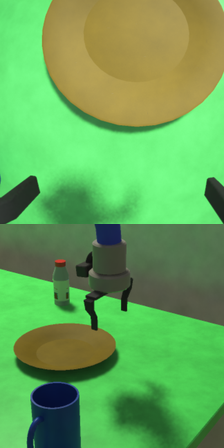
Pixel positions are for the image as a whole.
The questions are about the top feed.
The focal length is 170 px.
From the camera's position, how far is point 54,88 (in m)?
0.217

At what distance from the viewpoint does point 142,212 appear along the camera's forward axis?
0.732ft

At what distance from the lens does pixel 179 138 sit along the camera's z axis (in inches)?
8.10

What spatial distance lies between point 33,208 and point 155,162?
0.725ft

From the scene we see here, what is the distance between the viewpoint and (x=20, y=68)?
0.723ft

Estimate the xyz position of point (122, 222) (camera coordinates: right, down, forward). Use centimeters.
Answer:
(1.1, 17.2, 22.9)

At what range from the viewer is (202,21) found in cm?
17.6

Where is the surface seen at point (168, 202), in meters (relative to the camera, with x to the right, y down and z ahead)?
(0.078, 0.133, 0.217)

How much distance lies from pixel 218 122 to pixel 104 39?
0.184 metres

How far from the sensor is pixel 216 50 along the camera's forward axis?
17.2 centimetres

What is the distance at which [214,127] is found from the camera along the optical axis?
7.82 inches

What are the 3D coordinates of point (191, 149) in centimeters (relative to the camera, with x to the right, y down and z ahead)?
(10.4, 5.0, 20.5)

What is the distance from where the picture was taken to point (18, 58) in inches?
8.64

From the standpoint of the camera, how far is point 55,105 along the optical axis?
219 mm
